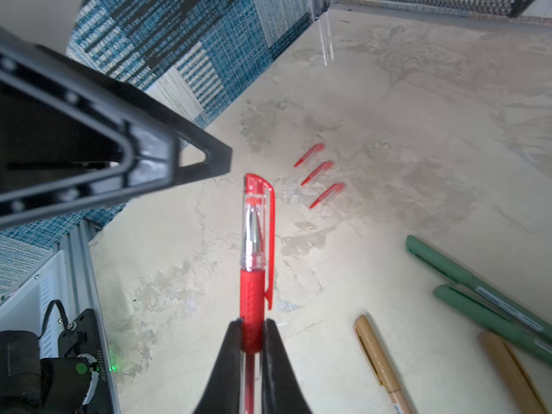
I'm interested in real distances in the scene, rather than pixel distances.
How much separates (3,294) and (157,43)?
611 mm

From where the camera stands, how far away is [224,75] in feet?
1.708

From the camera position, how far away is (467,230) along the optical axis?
0.852 feet

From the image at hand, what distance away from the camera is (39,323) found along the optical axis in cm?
38.7

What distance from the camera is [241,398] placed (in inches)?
3.25

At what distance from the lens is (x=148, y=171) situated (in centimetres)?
6.6

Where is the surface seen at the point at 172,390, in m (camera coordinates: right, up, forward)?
(-0.128, -0.209, 0.276)

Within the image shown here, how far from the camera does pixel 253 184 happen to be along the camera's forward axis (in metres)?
0.094

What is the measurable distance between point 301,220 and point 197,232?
0.168 metres

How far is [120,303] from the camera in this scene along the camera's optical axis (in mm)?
355

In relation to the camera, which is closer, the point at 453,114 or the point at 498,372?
the point at 498,372

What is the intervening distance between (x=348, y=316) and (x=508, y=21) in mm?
442

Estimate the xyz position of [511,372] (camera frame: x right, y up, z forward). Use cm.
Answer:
(17.8, -11.8, 20.0)

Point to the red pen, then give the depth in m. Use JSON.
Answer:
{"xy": [252, 286], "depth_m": 0.090}

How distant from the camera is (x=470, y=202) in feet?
0.889

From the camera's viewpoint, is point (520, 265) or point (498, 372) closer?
point (498, 372)

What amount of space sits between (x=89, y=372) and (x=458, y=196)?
507mm

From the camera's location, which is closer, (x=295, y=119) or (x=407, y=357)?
(x=407, y=357)
